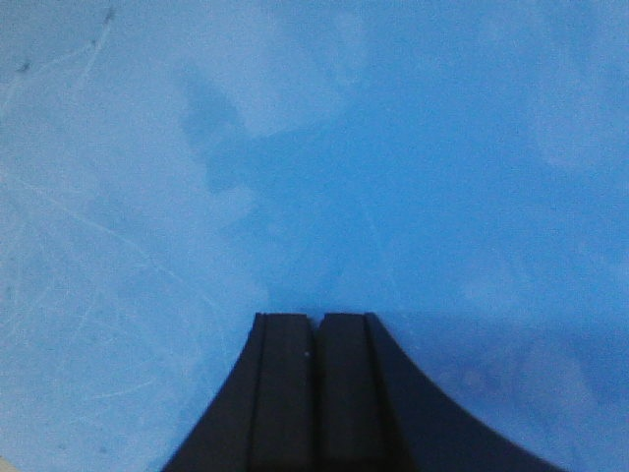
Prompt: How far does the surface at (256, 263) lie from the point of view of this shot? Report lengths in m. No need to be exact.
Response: 0.12 meters.

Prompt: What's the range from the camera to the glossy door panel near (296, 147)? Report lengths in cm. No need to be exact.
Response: 12 centimeters.

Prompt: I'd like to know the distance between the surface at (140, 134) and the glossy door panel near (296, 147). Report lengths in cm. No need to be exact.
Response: 4 centimeters.

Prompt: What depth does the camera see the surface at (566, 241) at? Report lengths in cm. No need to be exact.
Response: 11 centimeters.

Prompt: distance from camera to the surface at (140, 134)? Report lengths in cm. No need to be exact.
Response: 12 centimeters.

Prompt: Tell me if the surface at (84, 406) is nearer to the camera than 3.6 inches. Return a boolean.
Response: False

